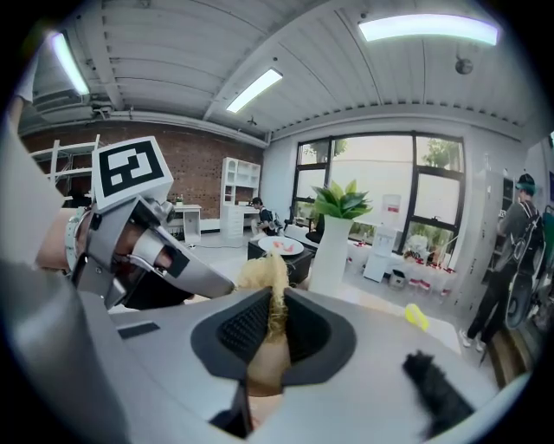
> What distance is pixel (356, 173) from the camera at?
2.3 m
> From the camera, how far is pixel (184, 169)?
2.5 m
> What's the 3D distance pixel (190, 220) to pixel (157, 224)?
3.1 m
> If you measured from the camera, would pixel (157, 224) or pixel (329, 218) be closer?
Pixel (157, 224)
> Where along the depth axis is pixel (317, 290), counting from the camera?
0.3 m
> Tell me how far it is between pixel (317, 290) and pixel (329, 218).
0.2 m
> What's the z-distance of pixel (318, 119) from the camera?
2.3 m
